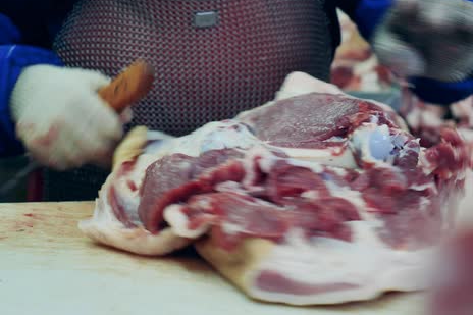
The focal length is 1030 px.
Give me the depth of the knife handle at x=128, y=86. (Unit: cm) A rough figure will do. 127
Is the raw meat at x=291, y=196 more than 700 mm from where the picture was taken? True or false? true
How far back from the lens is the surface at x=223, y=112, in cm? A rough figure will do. 154
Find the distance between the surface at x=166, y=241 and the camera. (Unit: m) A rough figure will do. 1.16
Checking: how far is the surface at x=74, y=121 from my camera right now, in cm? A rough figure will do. 125
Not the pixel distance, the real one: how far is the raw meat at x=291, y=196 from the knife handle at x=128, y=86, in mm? 273
